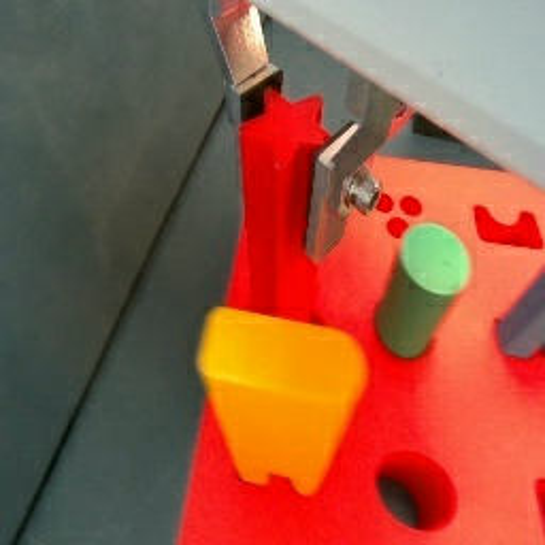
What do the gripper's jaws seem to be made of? They seem to be made of metal.
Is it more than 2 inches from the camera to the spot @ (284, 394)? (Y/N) Y
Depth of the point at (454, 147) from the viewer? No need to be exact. ~13 inches
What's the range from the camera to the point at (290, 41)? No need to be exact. ~17 inches
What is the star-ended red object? It is a star-shaped peg or block, held between the gripper's jaws.
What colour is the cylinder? The cylinder is green.
